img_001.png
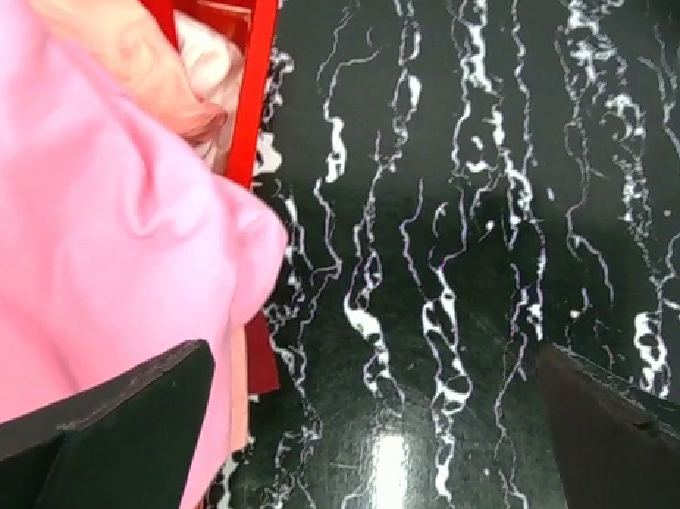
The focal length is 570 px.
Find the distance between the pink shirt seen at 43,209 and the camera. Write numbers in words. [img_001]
Twenty-five centimetres.
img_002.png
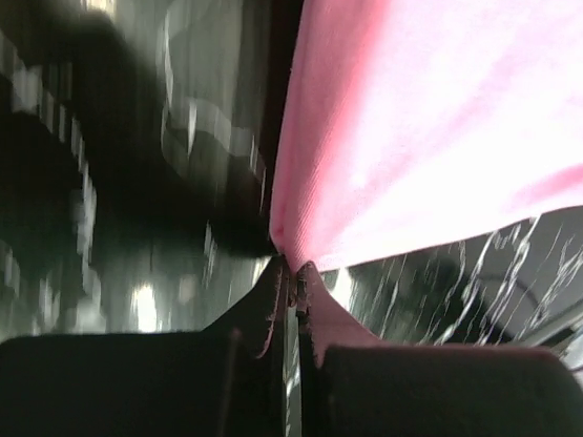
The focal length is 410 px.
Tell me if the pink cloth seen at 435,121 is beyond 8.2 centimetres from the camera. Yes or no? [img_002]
Yes.
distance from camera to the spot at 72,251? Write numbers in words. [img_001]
Twenty-seven centimetres.
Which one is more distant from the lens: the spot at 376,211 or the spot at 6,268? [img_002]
The spot at 376,211.
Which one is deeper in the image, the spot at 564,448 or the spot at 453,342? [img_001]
The spot at 453,342.
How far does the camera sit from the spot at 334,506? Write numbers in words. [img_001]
Thirty-five centimetres.
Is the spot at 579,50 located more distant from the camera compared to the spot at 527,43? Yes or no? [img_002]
Yes.
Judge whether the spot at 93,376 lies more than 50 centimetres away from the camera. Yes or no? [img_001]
No.
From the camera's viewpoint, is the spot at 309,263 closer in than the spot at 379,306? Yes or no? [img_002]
Yes.
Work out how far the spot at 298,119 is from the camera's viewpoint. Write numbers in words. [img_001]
Forty-three centimetres.
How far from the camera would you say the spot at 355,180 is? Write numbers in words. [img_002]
Thirteen centimetres.
